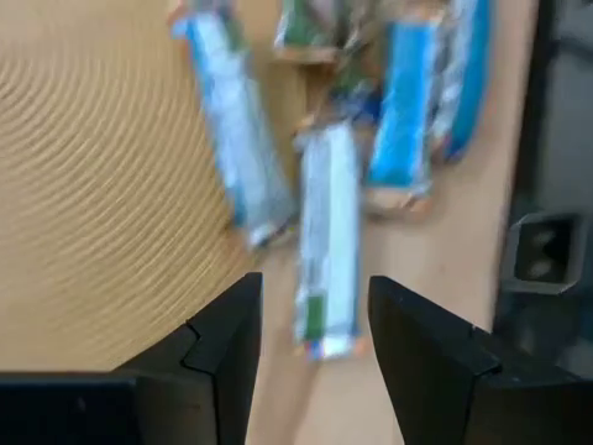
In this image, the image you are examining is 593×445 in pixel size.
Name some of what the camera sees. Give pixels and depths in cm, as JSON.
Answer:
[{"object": "pale bar", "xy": [328, 252], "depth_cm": 22.3}]

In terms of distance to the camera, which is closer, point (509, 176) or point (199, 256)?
point (199, 256)

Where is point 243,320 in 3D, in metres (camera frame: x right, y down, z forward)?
(-0.010, 0.019, 0.079)

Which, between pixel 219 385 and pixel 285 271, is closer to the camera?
pixel 219 385

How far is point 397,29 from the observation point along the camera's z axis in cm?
24.9

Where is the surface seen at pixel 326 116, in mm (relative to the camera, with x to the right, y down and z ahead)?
(18, -63, 242)

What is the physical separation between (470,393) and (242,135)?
7.00 inches

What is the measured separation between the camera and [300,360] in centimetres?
22.9

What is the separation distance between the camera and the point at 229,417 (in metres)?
0.071

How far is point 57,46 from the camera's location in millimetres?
217

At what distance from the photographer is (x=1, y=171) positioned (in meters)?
0.203

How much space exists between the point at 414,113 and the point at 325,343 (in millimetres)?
145

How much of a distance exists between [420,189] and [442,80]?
70 mm

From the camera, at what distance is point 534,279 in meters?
0.230

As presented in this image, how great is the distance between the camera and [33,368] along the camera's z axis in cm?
19.5

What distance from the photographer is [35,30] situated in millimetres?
215

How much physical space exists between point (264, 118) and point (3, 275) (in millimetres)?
162

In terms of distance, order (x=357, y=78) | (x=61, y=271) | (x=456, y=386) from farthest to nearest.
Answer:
(x=357, y=78) → (x=61, y=271) → (x=456, y=386)
